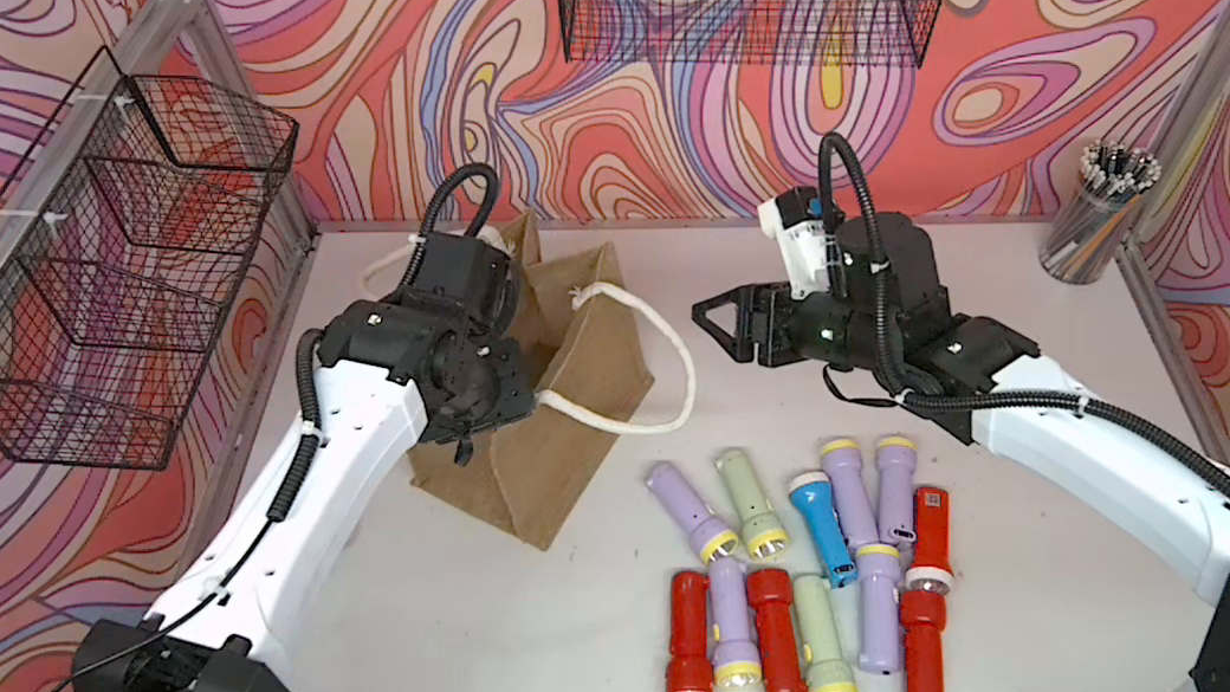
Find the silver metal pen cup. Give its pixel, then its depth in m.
(1078, 247), 1.121 m
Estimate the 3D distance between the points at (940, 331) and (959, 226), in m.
0.631
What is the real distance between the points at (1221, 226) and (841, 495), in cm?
59.5
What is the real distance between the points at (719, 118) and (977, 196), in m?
0.393
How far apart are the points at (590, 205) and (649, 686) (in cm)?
66.3
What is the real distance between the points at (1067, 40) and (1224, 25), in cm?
17.5
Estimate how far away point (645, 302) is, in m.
0.846
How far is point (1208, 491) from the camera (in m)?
0.487
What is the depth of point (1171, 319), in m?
1.183
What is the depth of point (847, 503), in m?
0.927
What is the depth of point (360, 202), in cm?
123.5
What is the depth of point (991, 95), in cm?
111.0
